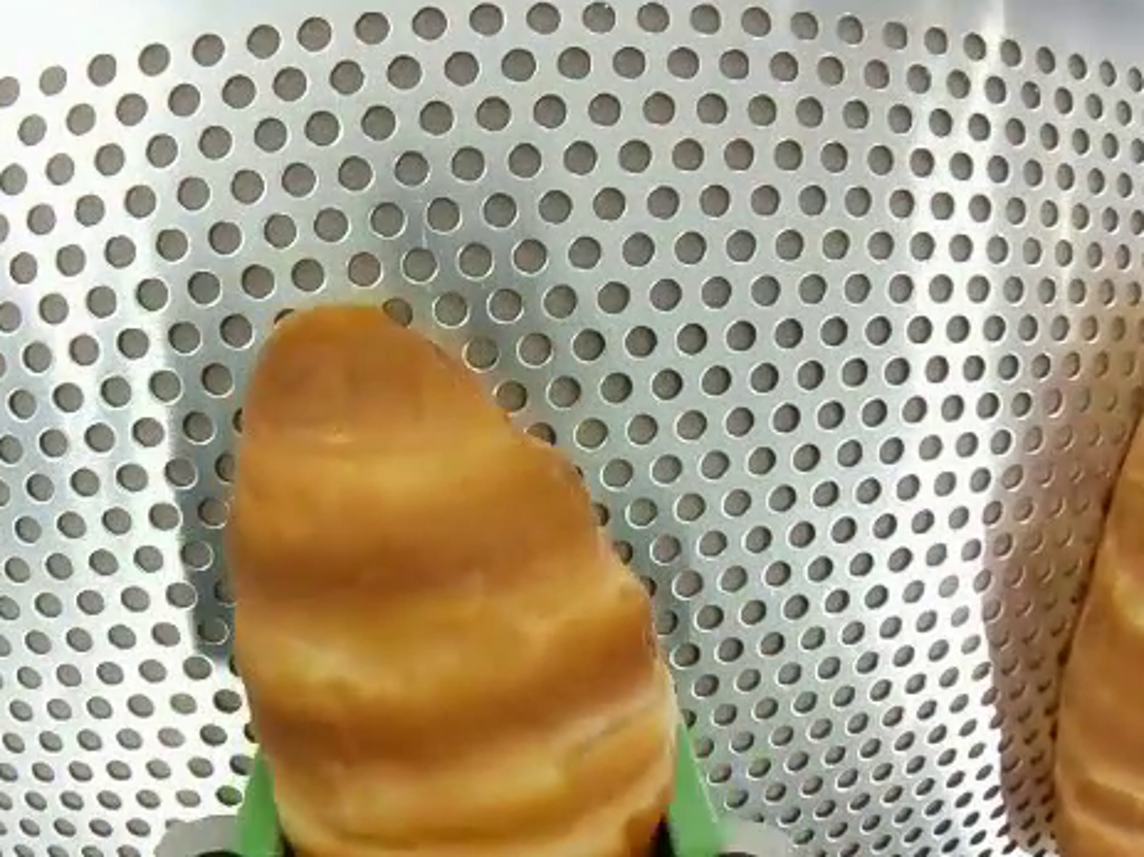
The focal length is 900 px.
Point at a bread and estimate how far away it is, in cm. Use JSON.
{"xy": [463, 697], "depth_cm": 10.0}
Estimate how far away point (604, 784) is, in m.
0.107
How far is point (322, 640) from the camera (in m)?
0.101
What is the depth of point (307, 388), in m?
0.104
